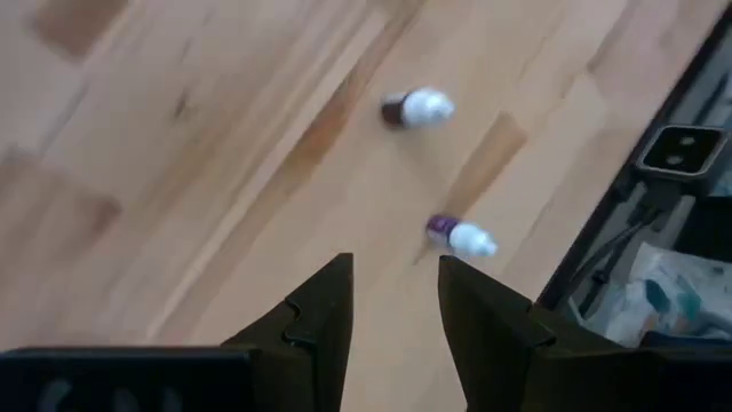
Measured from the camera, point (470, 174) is 241 mm away.
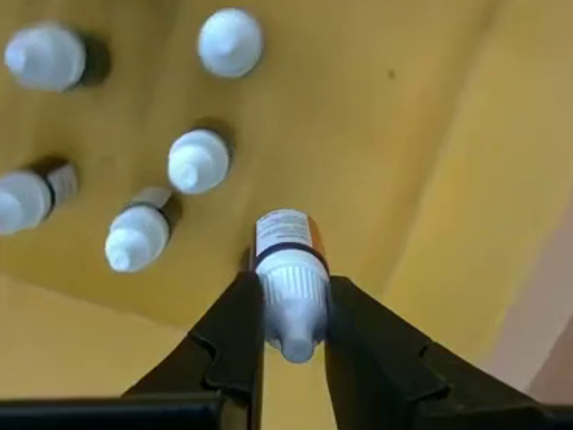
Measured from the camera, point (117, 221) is 150 mm away.
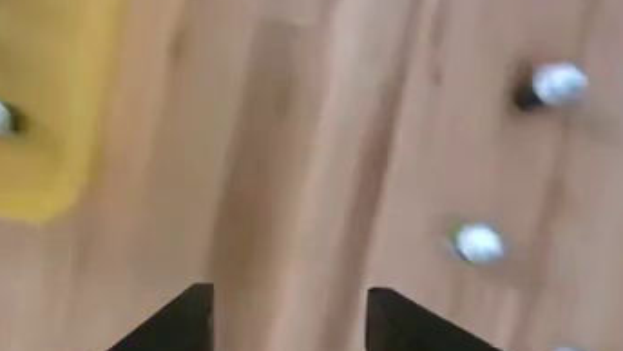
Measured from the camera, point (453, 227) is 336 mm away.
